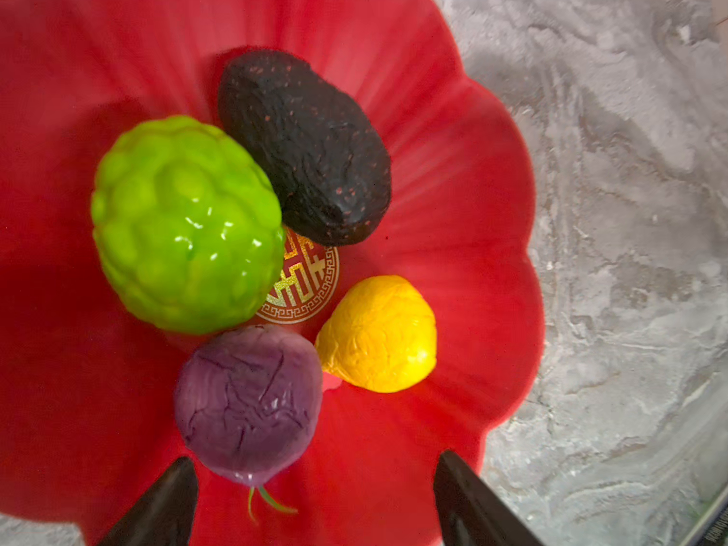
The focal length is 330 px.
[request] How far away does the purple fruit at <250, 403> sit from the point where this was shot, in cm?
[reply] ~10.6 centimetres
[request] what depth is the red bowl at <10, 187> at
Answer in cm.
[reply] ~9.3 centimetres
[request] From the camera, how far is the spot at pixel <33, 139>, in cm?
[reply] ~9.8 centimetres
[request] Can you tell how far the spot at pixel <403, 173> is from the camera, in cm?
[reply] ~20.0 centimetres
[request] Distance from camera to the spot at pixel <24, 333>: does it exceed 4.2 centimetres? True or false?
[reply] True
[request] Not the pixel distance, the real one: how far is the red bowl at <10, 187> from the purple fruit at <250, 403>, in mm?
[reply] ~105 millimetres
